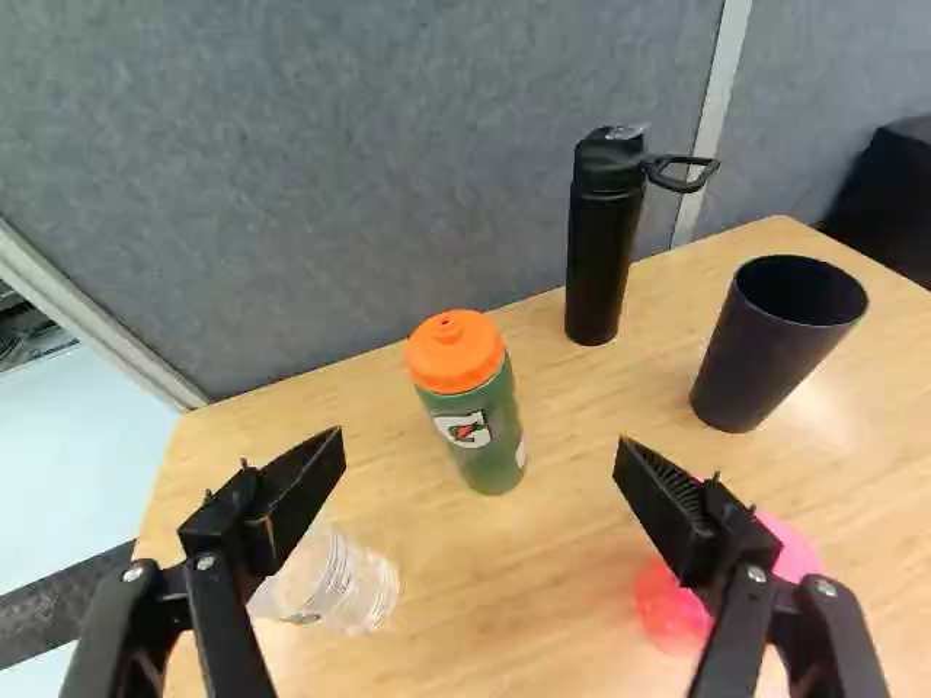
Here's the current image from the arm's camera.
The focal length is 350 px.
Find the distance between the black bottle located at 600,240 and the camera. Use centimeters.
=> It's about 36.0 cm away.
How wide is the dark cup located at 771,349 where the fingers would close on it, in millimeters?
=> roughly 93 mm
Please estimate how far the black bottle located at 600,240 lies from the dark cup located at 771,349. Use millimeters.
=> Looks like 181 mm.
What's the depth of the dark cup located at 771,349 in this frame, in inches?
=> The dark cup located at 771,349 sits about 10.5 in away.
